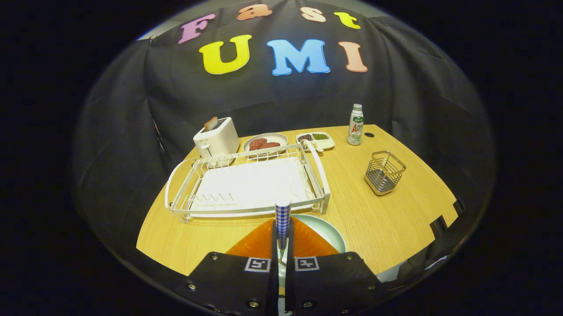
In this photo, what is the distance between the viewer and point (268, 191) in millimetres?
397

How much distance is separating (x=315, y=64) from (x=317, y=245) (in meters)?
0.94

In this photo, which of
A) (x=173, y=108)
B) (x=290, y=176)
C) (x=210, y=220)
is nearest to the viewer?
(x=210, y=220)

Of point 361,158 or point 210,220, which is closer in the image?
point 210,220

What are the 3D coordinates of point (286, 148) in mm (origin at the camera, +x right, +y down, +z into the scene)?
(7, -61, 493)

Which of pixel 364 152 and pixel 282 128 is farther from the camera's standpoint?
pixel 282 128

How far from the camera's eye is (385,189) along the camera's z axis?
1.017ft

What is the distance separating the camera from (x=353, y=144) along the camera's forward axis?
21.97 inches

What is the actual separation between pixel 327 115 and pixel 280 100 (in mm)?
313

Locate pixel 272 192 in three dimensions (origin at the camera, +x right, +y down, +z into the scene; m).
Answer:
(-0.036, 0.093, 0.391)

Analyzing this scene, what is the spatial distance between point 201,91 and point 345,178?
2.882 feet

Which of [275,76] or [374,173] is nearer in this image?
[374,173]

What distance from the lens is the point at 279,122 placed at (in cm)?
83.0

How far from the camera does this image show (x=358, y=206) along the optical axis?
311 mm

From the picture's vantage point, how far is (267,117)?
2.622 feet

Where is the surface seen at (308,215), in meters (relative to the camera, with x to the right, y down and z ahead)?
(0.050, 0.129, 0.290)

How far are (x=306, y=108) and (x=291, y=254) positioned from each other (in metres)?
0.86

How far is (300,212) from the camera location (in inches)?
12.93

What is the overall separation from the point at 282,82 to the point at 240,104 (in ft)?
0.91

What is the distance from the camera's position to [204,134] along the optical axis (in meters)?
0.46

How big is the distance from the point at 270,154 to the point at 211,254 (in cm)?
47.9

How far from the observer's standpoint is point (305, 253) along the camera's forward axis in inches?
3.14

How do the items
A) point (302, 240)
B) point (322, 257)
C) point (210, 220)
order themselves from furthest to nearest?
point (210, 220) > point (302, 240) > point (322, 257)
